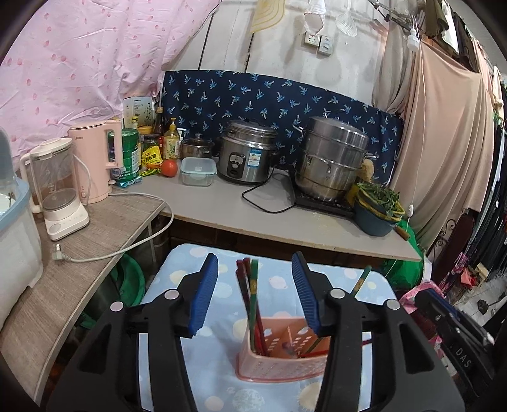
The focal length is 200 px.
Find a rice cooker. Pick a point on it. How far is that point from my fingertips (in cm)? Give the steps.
Where the fingertips would meet: pixel (253, 256), depth ≈ 13.1 cm
Rice cooker: pixel (246, 152), depth ≈ 77.2 cm
Ahead = object depth - fingertip depth = 77.2 - 13.1 = 64.1 cm
Right of the fingertips ≈ -3.3 cm
Down from the fingertips ≈ -25.0 cm
Total distance = √(ahead² + right² + down²) = √(64.1² + (-3.3)² + (-25.0)²) = 68.9 cm
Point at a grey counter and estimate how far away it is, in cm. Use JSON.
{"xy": [253, 219], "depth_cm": 63.7}
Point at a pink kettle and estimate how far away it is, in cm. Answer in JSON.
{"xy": [98, 158], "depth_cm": 43.3}
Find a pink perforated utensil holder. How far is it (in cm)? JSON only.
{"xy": [282, 364], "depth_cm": 18.3}
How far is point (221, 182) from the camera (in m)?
0.842
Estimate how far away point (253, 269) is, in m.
0.185
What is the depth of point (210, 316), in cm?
34.5
